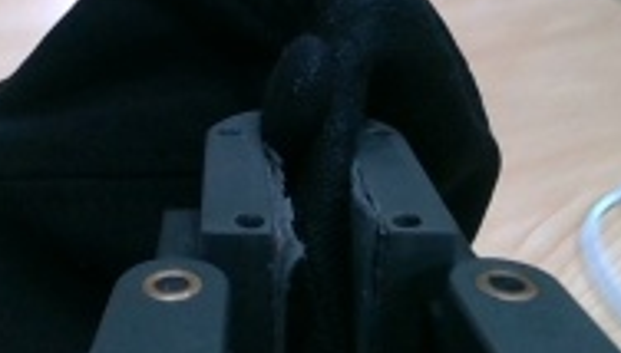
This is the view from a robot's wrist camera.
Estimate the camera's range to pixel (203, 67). roughly 16.0 cm
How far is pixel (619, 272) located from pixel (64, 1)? roughly 35.7 cm
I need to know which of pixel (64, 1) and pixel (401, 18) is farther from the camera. pixel (64, 1)
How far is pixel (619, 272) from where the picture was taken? roughly 37.6 cm
